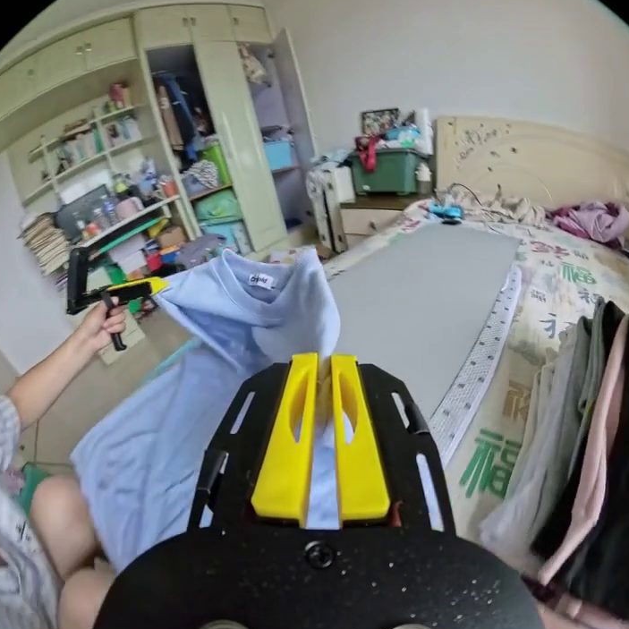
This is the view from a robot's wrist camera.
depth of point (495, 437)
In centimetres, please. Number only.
29.3
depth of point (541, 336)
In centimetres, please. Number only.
43.1
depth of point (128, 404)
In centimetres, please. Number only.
47.7
